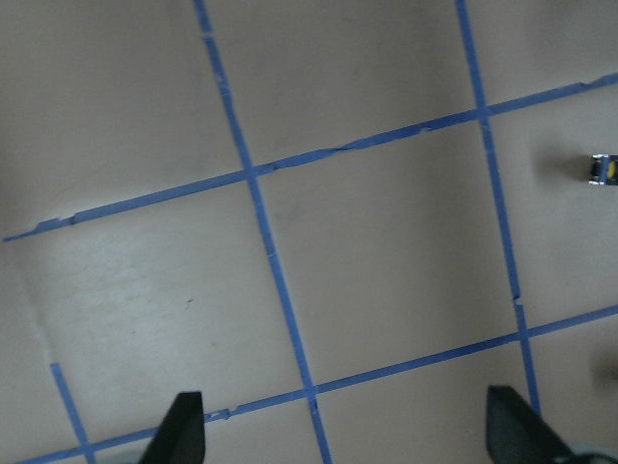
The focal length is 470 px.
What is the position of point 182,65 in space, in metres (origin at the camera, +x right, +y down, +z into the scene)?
(-0.118, -0.155, 0.433)

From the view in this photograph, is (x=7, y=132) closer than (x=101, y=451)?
Yes

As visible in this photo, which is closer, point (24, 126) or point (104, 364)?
point (24, 126)

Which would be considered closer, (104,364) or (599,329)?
(104,364)

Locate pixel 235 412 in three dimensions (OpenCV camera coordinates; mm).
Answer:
(-79, 196, 504)

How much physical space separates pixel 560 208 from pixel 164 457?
486mm

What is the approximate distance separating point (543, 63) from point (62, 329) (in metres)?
0.549

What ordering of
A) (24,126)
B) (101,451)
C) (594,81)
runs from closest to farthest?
(24,126), (594,81), (101,451)

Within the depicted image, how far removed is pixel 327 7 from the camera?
432 millimetres

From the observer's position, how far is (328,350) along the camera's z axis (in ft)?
1.633

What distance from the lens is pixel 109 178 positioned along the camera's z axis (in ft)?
1.472

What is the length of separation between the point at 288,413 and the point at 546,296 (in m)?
0.307

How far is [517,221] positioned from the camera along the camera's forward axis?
0.486 metres

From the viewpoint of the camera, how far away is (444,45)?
0.446m

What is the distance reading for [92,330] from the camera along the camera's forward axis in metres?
0.475

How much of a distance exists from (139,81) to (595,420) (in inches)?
24.29

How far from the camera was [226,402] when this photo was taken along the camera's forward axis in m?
0.501

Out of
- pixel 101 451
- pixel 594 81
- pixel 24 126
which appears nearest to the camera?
pixel 24 126

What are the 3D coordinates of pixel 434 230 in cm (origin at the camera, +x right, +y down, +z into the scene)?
(12.9, -0.1, 48.2)

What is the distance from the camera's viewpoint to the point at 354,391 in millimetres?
510

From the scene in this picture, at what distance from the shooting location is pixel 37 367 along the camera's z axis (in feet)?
1.569

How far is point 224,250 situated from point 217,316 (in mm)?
71

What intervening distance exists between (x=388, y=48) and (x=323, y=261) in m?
0.216
